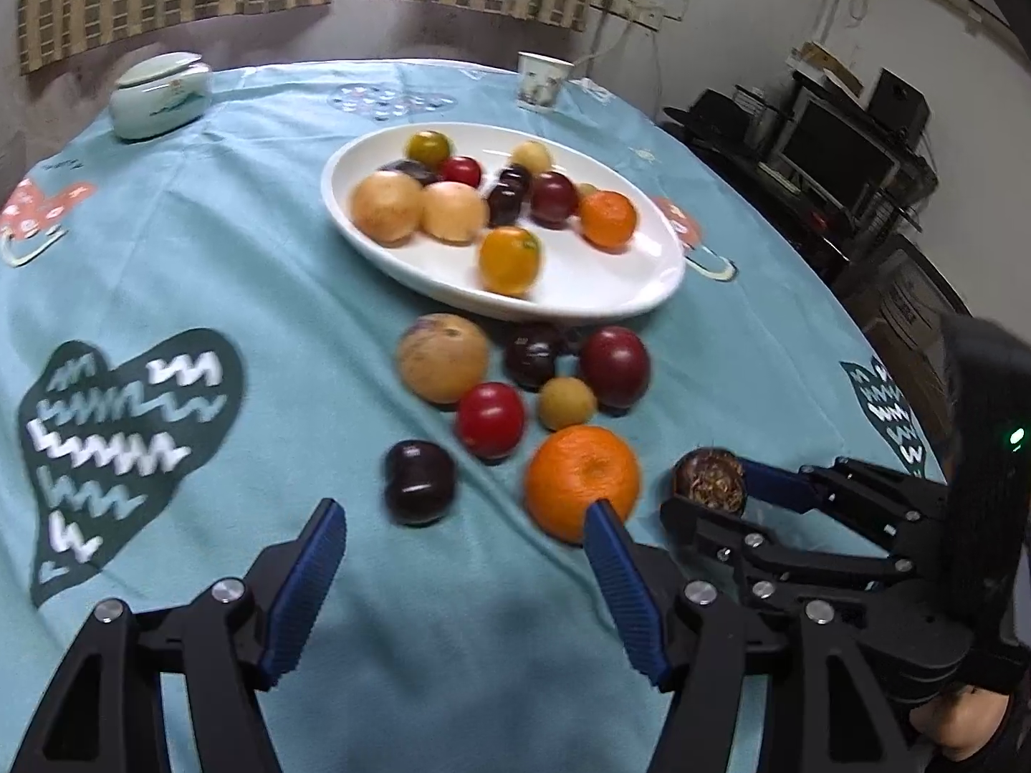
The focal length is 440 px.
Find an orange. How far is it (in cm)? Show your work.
Location: (584, 464)
Edges: (527, 508), (634, 454)
Apparent size = √((634 - 527)² + (508 - 454)²) = 120 px
Physical size ≈ 4.7 cm
Depth = focal length · physical size / apparent size = 440 · 4.7 / 120 = 17.2 cm
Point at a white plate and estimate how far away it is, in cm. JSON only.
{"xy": [584, 283], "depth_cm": 27.6}
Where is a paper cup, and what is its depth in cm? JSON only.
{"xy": [540, 76], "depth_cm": 48.2}
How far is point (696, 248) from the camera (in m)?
0.358
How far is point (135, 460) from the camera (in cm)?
15.6
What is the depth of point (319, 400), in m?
0.194
